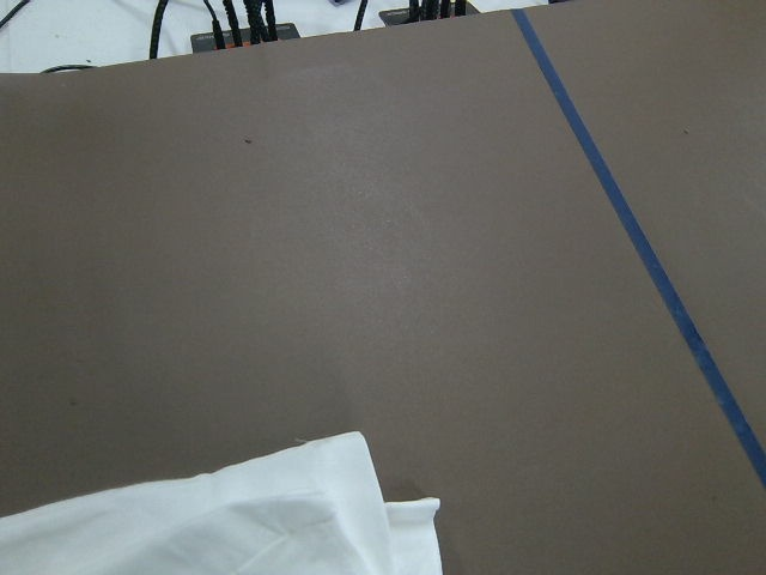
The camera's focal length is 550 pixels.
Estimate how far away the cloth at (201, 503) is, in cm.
24.8
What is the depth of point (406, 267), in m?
0.32
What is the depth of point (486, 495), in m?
0.27
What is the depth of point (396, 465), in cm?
26.9
